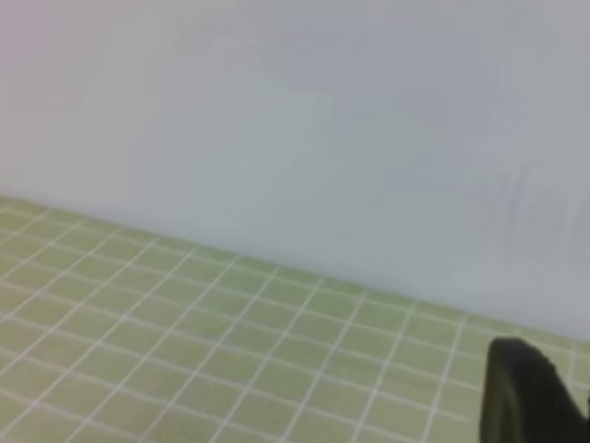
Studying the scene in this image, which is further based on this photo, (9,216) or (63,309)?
(9,216)

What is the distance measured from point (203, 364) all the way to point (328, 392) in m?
0.107

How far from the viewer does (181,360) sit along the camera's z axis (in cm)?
59.2

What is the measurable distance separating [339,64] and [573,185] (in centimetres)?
21.9

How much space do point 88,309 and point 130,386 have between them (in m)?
0.115

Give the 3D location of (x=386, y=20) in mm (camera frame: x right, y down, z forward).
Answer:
(74, -163, 584)

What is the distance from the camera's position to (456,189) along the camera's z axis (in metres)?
0.630

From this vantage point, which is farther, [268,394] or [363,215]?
[363,215]

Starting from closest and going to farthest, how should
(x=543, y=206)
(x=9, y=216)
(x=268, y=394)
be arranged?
(x=268, y=394) < (x=543, y=206) < (x=9, y=216)

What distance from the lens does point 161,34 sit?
0.664 meters

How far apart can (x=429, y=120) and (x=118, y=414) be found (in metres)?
0.347

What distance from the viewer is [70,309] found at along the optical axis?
647 millimetres

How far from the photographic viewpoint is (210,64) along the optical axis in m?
0.660

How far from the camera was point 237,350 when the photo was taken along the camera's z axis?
0.608m

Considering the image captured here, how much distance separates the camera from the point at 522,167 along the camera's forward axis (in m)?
0.600

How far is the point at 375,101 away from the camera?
619 millimetres

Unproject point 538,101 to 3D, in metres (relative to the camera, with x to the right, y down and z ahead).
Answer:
(0.193, -0.096, 0.571)

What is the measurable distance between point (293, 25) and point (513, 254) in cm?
27.9

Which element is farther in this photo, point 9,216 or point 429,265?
point 9,216

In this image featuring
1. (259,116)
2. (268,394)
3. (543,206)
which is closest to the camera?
(268,394)

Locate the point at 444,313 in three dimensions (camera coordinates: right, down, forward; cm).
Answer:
(14.1, 8.7, 66.9)

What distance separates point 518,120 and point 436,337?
201 millimetres

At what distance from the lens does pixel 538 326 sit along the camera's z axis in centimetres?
65.3
